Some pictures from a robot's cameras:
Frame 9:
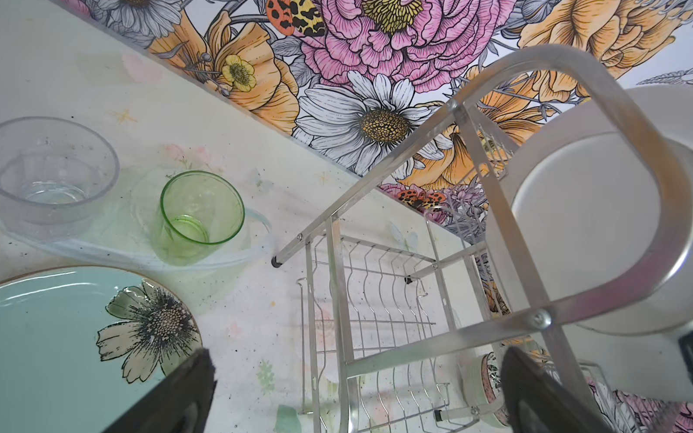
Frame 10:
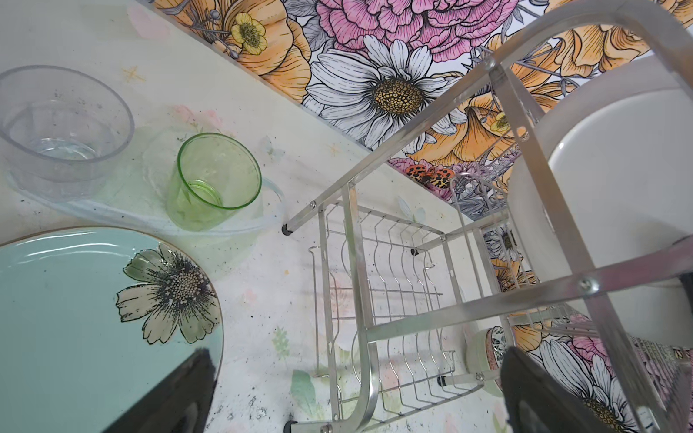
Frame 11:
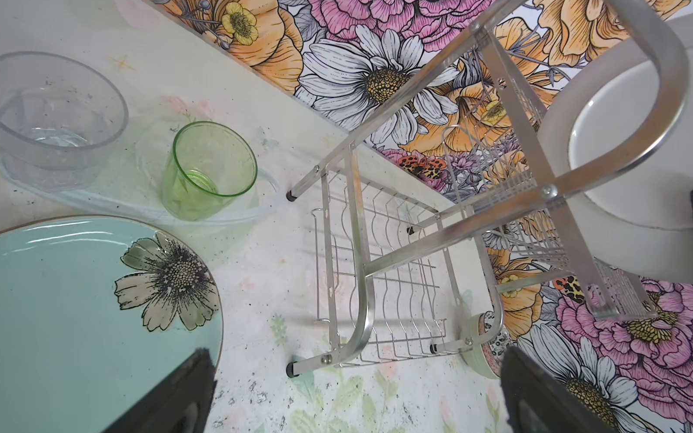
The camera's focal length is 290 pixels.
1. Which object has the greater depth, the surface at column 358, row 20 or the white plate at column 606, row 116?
The surface at column 358, row 20
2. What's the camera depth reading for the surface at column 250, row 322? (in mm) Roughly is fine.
360 millimetres
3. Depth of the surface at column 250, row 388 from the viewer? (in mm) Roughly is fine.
336 millimetres
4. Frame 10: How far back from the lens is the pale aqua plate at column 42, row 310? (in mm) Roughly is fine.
256 millimetres
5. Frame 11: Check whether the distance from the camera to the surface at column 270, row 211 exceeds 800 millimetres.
No
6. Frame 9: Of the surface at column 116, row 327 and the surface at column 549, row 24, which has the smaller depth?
The surface at column 116, row 327
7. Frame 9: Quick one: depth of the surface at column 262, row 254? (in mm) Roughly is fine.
444 millimetres
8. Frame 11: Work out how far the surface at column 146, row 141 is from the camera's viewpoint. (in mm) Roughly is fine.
356 millimetres
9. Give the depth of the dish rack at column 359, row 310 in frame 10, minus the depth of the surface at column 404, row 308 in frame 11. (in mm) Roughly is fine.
-281 millimetres
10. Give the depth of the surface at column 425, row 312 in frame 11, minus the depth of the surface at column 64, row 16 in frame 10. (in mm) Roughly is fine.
248 millimetres
